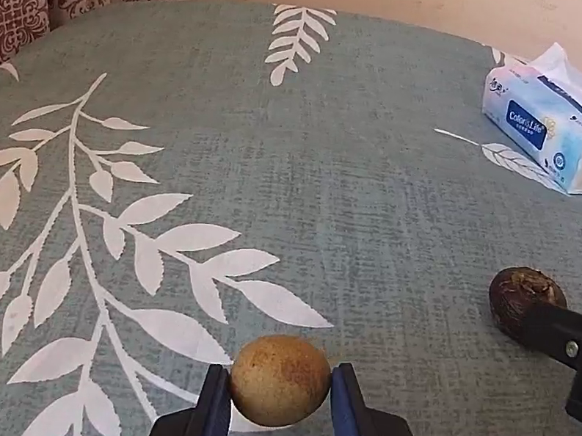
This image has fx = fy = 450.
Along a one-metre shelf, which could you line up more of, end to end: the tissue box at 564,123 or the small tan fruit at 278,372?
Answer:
The small tan fruit
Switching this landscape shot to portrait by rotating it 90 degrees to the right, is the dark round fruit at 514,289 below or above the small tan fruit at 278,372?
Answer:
Below
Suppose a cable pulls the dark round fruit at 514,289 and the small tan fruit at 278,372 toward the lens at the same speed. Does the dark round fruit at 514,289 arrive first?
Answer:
No
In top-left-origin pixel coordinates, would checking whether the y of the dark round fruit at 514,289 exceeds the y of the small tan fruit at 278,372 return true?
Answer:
No
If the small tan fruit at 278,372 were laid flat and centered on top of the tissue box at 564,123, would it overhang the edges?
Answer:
No
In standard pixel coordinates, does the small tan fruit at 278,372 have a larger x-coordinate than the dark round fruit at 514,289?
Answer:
No
